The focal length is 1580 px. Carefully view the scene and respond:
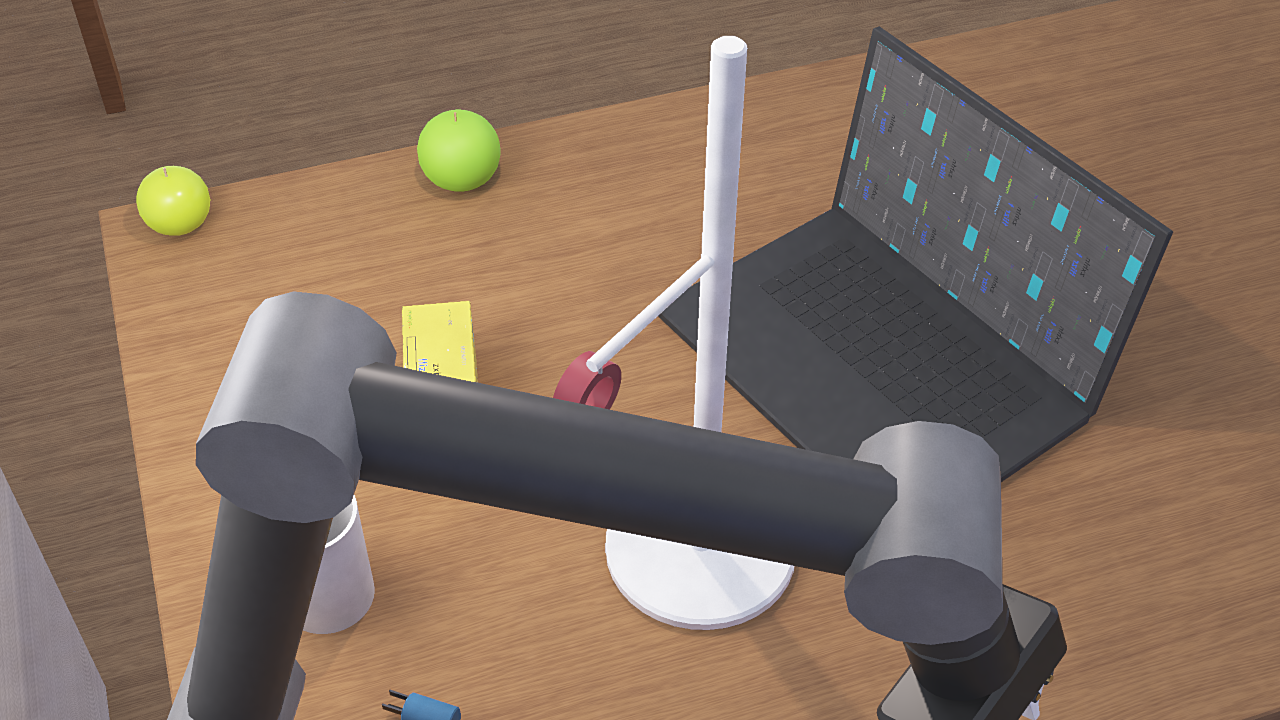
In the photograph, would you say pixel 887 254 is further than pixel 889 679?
Yes

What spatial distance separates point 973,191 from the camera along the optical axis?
1.422 metres

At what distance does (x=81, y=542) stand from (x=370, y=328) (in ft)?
5.663

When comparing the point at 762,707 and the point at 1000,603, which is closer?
the point at 1000,603

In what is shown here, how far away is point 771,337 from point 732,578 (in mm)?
275

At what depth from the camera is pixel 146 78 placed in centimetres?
311.0

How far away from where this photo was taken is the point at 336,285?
1532 millimetres

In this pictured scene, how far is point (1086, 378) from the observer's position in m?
1.396

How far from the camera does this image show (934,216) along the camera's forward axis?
4.841ft

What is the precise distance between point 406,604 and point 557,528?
143 mm

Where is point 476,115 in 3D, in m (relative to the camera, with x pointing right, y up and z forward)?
(-0.165, 0.247, 1.595)

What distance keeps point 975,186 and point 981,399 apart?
192 mm

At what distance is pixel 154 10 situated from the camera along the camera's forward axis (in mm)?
3261

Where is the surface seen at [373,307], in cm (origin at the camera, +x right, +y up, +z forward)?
(-25.5, 5.0, 151.2)

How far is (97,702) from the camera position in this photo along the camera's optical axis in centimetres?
210.2

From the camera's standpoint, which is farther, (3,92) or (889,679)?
(3,92)

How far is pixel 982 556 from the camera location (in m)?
0.788
